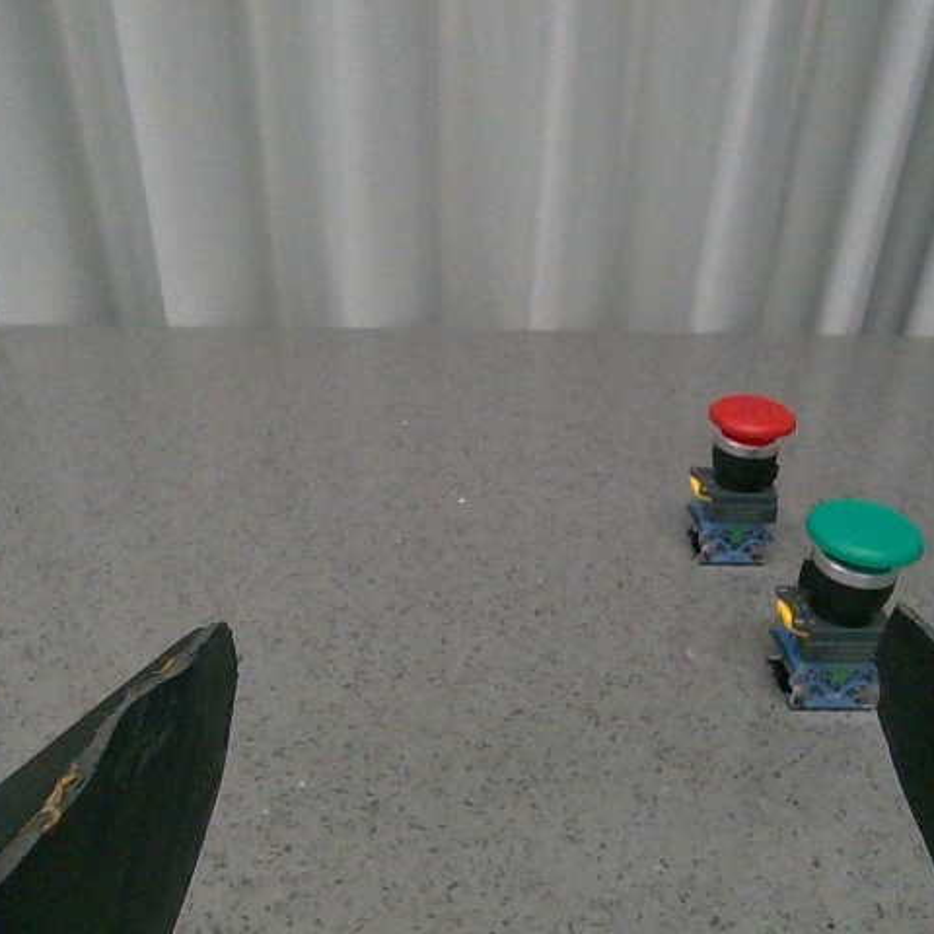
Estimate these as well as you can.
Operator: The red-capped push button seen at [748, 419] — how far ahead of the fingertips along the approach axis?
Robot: ~228mm
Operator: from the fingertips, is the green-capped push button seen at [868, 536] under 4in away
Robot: Nope
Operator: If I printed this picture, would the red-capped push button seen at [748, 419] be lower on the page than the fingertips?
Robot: Nope
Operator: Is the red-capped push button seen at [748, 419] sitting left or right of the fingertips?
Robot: Right
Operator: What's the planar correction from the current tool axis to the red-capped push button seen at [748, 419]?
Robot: 112mm to the right, 77mm down
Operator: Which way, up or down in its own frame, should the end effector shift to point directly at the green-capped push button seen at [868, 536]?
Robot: Down
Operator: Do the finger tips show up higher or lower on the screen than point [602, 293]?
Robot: Lower
